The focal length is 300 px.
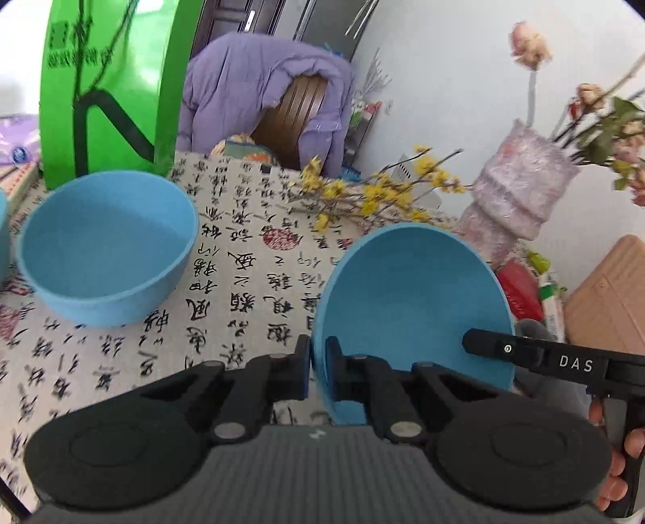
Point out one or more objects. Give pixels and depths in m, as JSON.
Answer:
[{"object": "tilted blue bowl", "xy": [407, 306], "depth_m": 0.206}]

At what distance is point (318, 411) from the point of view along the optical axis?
0.205 meters

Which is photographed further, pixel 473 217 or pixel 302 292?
pixel 473 217

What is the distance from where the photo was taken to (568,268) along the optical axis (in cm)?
53.7

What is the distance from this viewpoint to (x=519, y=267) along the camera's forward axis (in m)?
0.430

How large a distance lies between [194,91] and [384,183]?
28.74 inches

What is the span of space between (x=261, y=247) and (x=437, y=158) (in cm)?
105.3

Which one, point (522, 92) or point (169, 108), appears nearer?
point (169, 108)

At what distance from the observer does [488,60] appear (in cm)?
80.2

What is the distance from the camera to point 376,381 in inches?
3.27

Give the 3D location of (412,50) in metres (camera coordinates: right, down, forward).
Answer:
(0.525, -1.226, 1.307)

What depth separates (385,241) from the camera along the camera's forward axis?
0.573 ft

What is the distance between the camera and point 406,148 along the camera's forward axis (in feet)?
4.317

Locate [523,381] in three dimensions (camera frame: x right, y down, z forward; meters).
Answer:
(0.242, 0.134, 0.277)

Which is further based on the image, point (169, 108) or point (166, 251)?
point (169, 108)

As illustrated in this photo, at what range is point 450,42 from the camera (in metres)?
1.009

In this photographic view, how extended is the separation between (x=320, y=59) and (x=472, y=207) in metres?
0.667

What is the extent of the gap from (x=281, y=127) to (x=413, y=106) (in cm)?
83.1
